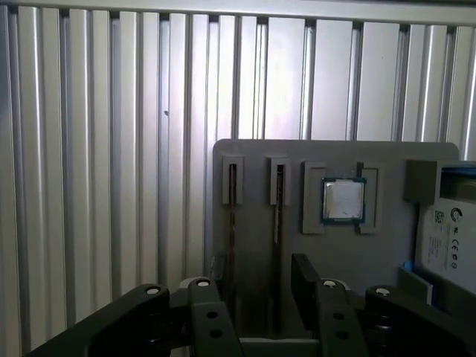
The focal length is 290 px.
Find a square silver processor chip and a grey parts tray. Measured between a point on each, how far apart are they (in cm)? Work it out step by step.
Square silver processor chip: at (343, 202), depth ≈ 23.3 cm
Grey parts tray: at (258, 174), depth ≈ 24.0 cm
Difference in the image plane ≈ 7.1 cm
Depth difference = 24.0 - 23.3 = 0.7 cm
Distance = √(difference in the image plane² + depth difference²) = √(7.1² + 0.7²) = 7.1 cm
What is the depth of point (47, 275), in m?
0.251
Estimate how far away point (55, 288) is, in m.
0.253
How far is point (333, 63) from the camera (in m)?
0.241
